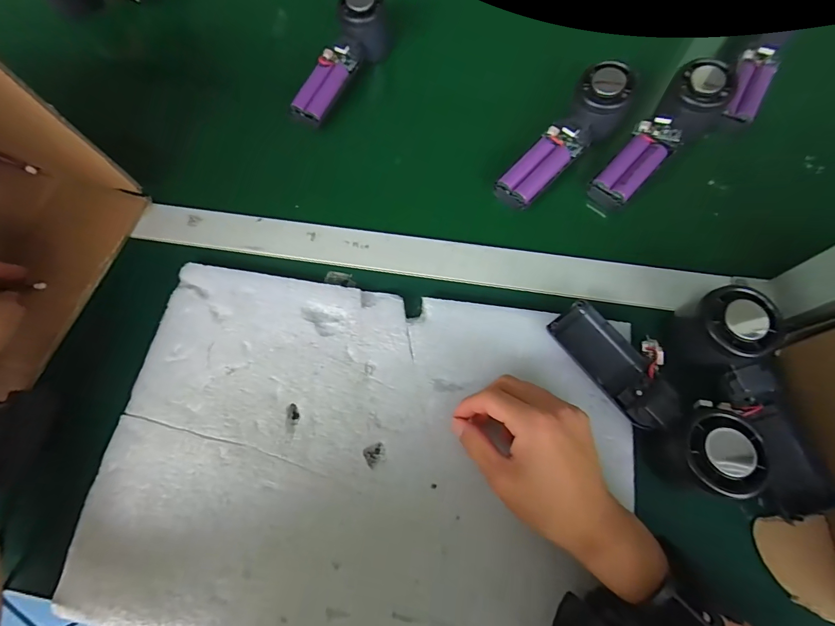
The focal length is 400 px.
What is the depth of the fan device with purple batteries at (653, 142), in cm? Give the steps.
Endpoints: (723, 61), (609, 207)
True span: about 17.6 cm
Span in pixels = sqrt((723 - 609)^2 + (207 - 61)^2) = 185 px
Depth = focal length * true span / span in pixels = 400 * 17.6 / 185 = 38.1 cm
